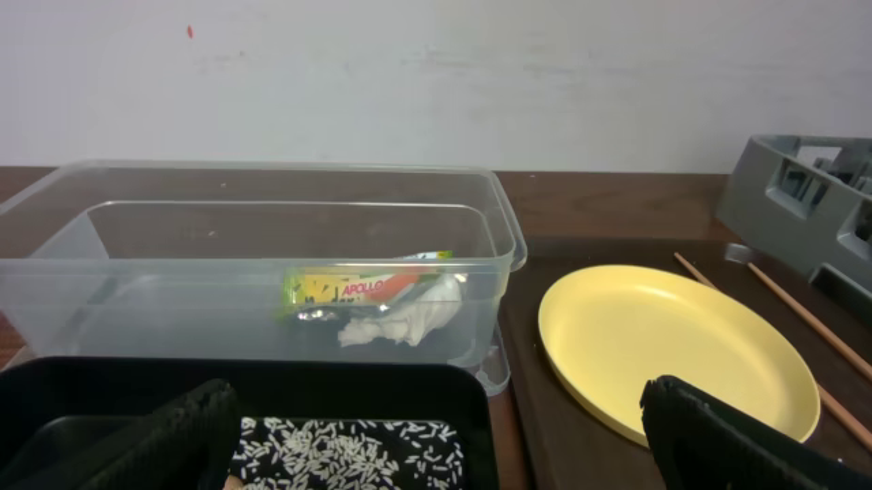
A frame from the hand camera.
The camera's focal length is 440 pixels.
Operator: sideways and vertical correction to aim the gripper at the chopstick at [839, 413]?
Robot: The in-plane displacement between the gripper axis and the chopstick at [839, 413] amounts to 10.6 inches right and 6.2 inches down.
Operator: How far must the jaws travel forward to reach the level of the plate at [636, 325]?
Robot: To be level with the plate, the gripper must still advance 8.7 inches.
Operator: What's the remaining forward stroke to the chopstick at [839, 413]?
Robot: In the pointing direction, the distance still to close between the jaws and the chopstick at [839, 413] is 5.7 inches.
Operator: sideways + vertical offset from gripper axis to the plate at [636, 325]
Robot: The alignment correction needed for the plate at [636, 325] in the gripper's frame is 6.3 inches right and 5.7 inches down.
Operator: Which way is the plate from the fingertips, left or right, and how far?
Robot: The off-center distance of the plate from the gripper centerline is 6.3 inches right.
